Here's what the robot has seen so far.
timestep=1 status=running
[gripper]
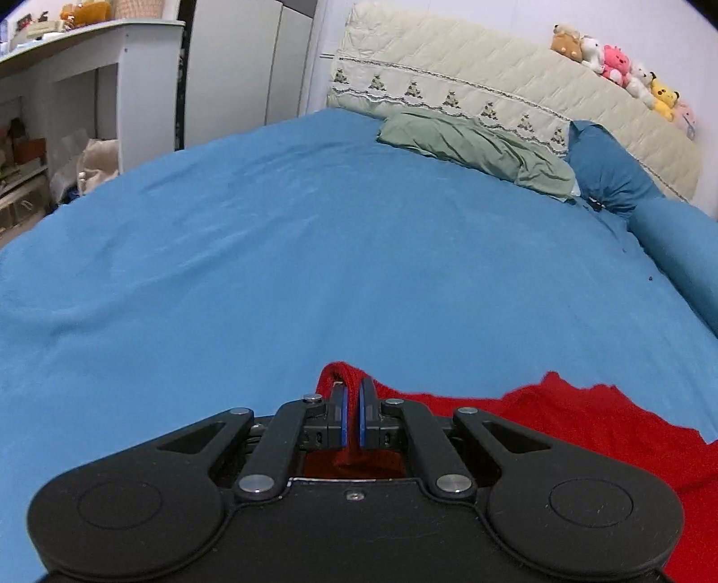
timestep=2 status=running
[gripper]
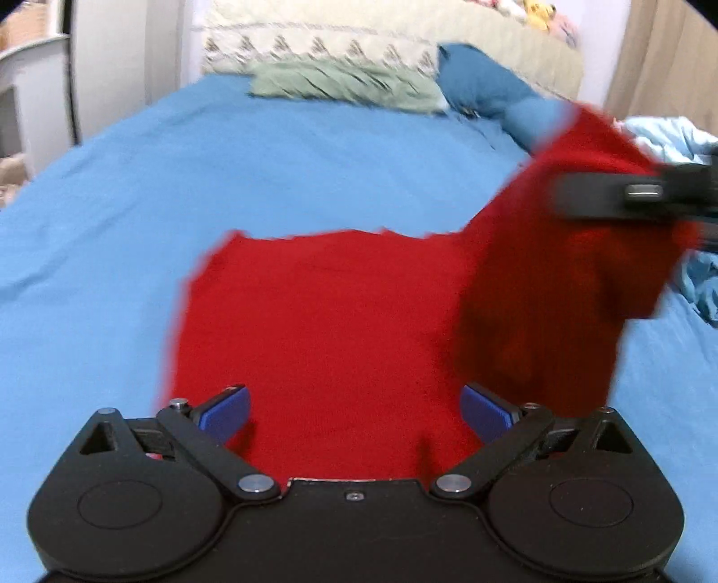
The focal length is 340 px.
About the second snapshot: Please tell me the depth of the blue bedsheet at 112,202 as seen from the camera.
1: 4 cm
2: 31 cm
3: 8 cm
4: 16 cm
2
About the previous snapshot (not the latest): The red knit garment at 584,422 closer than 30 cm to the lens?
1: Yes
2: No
1
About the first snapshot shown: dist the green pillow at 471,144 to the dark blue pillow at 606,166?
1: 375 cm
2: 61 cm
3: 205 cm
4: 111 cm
2
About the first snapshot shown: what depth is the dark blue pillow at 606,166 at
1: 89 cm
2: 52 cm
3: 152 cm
1
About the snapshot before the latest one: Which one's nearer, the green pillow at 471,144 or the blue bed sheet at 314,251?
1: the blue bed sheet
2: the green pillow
1
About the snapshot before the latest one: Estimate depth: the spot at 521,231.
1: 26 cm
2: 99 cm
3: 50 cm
3
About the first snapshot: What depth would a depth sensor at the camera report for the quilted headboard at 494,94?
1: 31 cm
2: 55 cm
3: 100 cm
3
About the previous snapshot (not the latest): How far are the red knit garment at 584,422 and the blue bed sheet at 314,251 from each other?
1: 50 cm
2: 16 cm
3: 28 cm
3
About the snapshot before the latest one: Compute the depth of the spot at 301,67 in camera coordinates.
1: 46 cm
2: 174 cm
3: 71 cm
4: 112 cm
4
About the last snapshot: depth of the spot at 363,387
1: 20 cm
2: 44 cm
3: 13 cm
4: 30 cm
1
